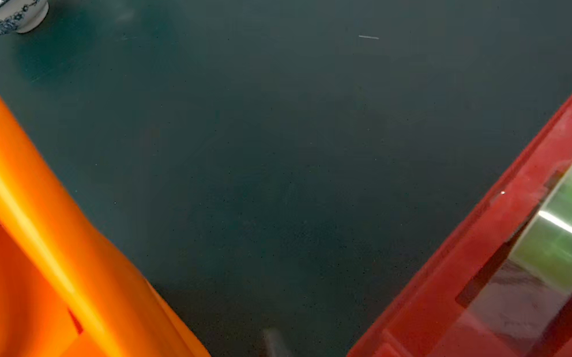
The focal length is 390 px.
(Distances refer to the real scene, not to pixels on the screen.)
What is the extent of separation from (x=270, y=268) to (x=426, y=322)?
0.298 ft

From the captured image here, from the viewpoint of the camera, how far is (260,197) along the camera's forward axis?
10.01 inches

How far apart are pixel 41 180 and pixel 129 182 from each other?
0.215 metres

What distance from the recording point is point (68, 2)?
374 millimetres

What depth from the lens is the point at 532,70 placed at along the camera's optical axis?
0.258 meters

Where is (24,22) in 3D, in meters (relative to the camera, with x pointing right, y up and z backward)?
(-0.262, 0.147, -0.335)

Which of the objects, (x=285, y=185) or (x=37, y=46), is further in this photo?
(x=37, y=46)

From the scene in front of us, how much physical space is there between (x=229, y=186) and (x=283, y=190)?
3.6 cm

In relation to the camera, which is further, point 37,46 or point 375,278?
point 37,46

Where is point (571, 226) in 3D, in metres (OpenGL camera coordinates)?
(0.091, -0.013, -0.154)

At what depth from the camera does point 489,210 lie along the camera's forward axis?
6.88 inches

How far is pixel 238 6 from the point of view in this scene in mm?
323

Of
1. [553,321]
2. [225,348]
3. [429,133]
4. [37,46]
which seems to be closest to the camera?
[553,321]

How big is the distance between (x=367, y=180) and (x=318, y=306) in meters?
0.074

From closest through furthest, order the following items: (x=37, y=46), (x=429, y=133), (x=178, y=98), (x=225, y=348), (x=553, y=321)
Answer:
(x=553, y=321)
(x=225, y=348)
(x=429, y=133)
(x=178, y=98)
(x=37, y=46)

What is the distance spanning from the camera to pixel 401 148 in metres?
0.253

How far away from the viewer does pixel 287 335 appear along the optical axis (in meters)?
0.223

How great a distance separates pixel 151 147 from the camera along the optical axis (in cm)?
28.3

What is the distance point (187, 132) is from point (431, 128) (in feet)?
0.523

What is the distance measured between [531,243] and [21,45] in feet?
1.462

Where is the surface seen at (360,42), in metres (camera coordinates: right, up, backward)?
(0.051, 0.092, -0.286)

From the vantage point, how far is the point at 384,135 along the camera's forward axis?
0.257m

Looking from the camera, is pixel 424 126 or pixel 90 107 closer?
pixel 424 126
